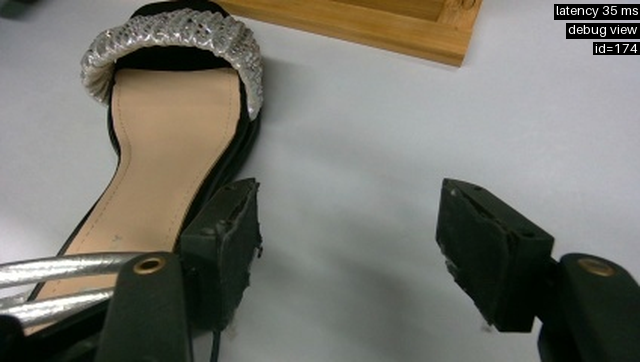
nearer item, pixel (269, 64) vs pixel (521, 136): Pixel (521, 136).
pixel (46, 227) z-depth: 17.1 centimeters.
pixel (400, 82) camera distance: 18.4 centimeters.
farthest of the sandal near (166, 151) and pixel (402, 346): The sandal near (166, 151).
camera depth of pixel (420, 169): 16.2 centimeters.
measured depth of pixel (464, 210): 8.7 centimeters.
